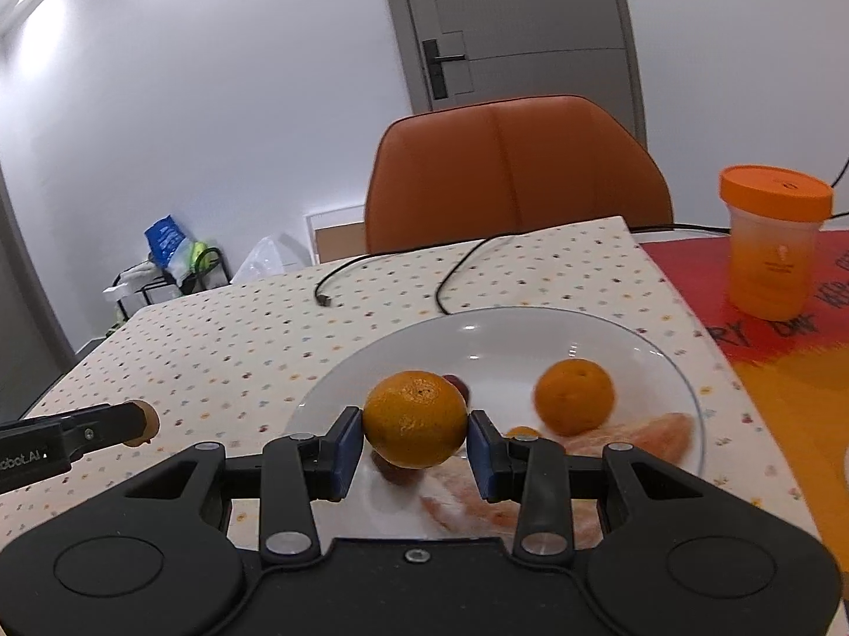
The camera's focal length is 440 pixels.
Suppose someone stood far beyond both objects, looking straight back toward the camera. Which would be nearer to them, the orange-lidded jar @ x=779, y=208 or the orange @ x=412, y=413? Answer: The orange-lidded jar
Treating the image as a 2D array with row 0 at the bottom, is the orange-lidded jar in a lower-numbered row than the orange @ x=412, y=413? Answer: No
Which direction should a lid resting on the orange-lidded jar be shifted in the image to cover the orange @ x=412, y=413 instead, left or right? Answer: Left
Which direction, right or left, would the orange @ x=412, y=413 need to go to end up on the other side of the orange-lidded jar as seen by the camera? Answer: Right
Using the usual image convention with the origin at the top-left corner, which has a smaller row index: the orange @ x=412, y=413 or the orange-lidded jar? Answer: The orange-lidded jar
